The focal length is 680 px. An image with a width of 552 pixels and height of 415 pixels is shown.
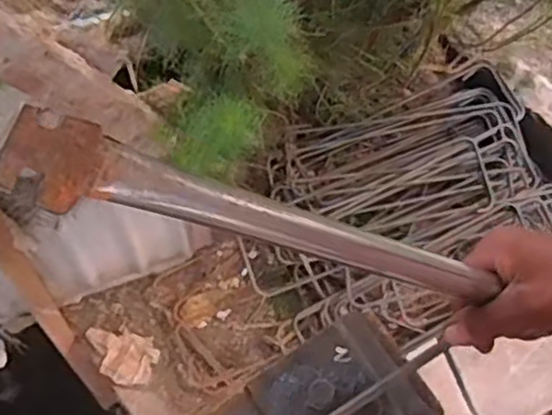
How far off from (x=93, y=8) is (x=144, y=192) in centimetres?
91.0

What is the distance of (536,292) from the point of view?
15.43 inches

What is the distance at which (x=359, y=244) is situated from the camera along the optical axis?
36.1 cm

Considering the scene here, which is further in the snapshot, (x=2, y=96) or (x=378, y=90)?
(x=378, y=90)

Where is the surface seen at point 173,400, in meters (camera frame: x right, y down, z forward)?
(-0.184, 0.351, 1.297)

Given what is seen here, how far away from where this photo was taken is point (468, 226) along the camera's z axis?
1.322 meters

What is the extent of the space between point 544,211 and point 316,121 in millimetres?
502

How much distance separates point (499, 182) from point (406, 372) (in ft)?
3.173

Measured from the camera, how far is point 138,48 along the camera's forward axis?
3.573 feet

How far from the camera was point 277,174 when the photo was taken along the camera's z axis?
1.291 meters

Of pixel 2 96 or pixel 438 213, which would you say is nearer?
pixel 2 96

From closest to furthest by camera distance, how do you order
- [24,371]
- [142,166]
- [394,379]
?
[142,166], [394,379], [24,371]

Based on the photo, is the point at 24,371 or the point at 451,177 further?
the point at 24,371

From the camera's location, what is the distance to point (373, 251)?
366 mm

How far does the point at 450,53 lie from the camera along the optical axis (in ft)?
4.552

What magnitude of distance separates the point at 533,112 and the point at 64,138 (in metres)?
1.268

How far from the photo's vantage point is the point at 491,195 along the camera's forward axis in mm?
1321

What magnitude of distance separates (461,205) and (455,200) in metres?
0.015

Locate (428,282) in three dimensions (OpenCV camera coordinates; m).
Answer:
(0.088, 0.043, 0.389)

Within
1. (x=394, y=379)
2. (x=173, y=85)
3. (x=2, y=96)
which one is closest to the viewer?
(x=394, y=379)

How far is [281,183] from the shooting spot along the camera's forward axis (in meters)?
1.296

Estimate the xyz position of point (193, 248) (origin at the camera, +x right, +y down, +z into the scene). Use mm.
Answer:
(-159, 79, 1368)

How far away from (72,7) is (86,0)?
0.086 feet
